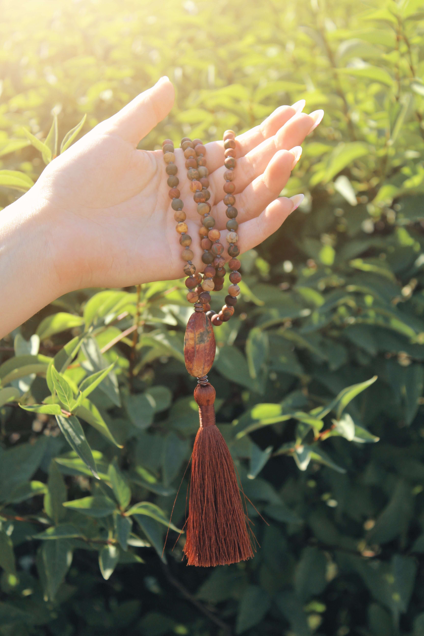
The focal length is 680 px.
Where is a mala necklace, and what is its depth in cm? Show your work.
Position in the image: (200, 346)
Opposite edges: (197, 140), (216, 563)
Size in the image = √((216 − 197)² + (563 − 140)²) = 423 px
True size ≈ 27.0 cm
Distance = focal length × true size / size in the image = 680 × 27.0 / 423 = 43.4 cm
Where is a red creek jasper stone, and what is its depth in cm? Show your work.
Position in the image: (199, 345)
Opposite edges: (198, 377), (199, 311)
Size in the image = √((199 − 198)² + (377 − 311)²) = 66 px
True size ≈ 4.2 cm
Distance = focal length × true size / size in the image = 680 × 4.2 / 66 = 43.3 cm
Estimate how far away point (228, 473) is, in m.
0.432
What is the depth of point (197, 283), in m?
0.451
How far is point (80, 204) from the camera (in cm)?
45.7
